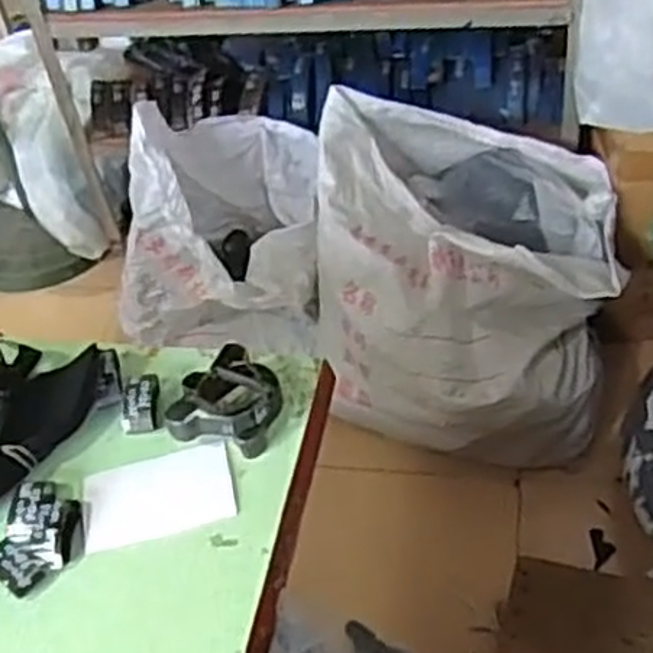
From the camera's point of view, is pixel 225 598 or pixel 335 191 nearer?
pixel 225 598

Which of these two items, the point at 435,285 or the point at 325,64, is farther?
the point at 325,64

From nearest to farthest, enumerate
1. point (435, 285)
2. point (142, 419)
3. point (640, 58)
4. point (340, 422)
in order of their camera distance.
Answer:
point (142, 419) < point (640, 58) < point (435, 285) < point (340, 422)

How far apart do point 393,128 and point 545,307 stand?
1.437 feet

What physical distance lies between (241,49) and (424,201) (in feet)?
2.11

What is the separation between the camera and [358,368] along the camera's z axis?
1720mm

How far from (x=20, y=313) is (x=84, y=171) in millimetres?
406

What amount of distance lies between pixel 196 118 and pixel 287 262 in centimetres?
39.5

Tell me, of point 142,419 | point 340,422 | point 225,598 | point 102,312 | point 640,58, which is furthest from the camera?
point 102,312

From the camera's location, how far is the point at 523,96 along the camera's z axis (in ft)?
5.87

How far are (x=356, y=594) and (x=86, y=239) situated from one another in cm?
110.6

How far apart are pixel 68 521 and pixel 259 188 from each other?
110.5cm

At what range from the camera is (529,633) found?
142.9 cm

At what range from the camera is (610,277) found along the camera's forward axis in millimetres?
1596

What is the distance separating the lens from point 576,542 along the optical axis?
165.6 cm

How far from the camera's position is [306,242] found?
1.84 meters

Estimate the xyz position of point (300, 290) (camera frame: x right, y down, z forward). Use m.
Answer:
(-0.050, -0.070, 1.795)

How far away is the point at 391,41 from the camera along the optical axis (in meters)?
2.04

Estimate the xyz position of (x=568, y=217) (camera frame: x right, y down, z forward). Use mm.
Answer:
(445, -200, 1691)

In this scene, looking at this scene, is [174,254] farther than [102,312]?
No

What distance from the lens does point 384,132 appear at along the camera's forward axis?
5.691 feet

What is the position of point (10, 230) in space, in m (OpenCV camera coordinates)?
(-0.808, -0.245, 2.390)

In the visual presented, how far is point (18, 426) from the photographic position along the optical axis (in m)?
1.11
